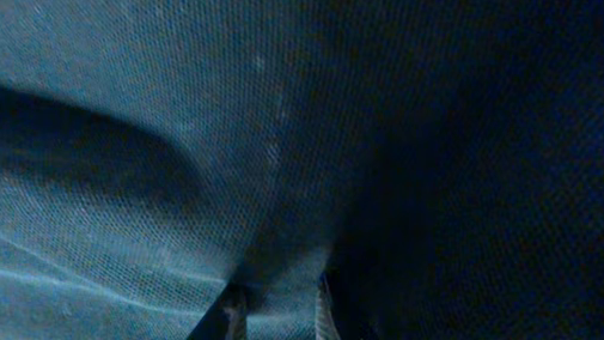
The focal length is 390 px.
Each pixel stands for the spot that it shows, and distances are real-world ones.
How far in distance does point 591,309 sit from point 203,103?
0.309 feet

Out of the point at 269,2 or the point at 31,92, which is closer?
the point at 269,2

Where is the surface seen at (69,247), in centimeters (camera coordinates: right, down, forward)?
(-6.8, 2.3, 11.0)

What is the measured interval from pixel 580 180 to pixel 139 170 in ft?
0.32

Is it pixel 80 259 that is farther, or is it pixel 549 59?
pixel 80 259

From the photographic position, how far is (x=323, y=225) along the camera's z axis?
94 mm

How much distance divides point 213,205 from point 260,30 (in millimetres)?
43

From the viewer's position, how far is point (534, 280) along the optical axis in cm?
8.6

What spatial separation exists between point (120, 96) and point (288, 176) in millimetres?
47

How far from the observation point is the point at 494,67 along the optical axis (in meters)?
0.07

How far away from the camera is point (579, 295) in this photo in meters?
0.08

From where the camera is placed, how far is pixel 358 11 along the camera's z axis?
73mm

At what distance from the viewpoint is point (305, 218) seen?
0.307 feet

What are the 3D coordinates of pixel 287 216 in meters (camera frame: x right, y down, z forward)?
(-0.004, 0.011, 0.093)

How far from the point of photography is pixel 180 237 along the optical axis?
0.10 metres

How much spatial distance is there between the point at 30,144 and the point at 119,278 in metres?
0.05

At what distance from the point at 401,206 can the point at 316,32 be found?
43 mm

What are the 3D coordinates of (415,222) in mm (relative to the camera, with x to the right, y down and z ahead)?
(26, 12, 91)

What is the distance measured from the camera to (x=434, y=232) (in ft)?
0.29

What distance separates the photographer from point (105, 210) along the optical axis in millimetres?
99
